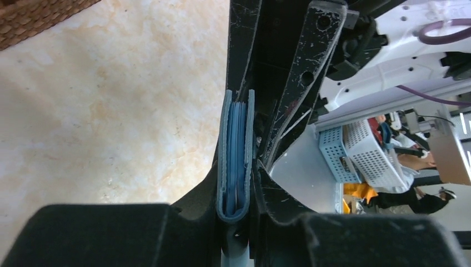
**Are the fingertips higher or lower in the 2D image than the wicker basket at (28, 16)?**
lower

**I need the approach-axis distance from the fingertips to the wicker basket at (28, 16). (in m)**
0.106 metres

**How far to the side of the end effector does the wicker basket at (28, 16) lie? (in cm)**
left 16.4 centimetres

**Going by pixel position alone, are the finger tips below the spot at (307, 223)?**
no

